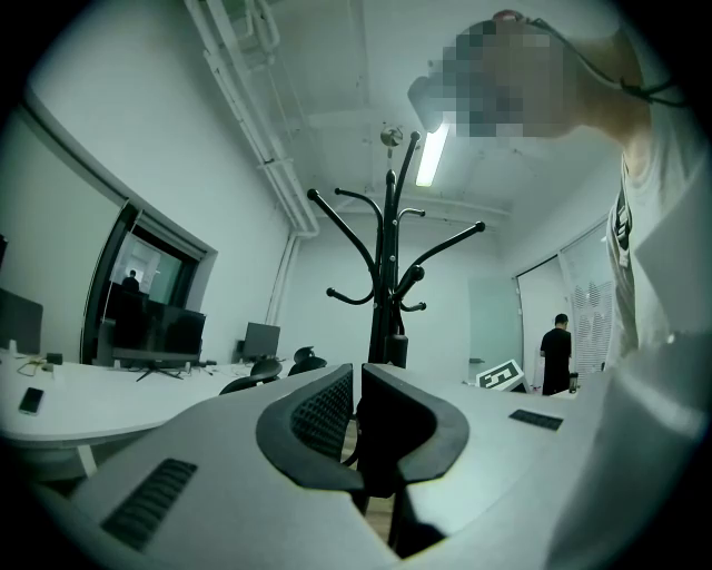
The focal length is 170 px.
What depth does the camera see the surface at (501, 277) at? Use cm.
around 258 centimeters

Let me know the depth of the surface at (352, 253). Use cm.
around 288 centimeters

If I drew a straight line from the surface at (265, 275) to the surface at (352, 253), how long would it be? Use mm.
around 1449 millimeters

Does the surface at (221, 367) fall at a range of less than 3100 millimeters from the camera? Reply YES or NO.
YES

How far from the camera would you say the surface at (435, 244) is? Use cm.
around 288 centimeters

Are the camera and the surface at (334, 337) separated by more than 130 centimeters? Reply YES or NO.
YES

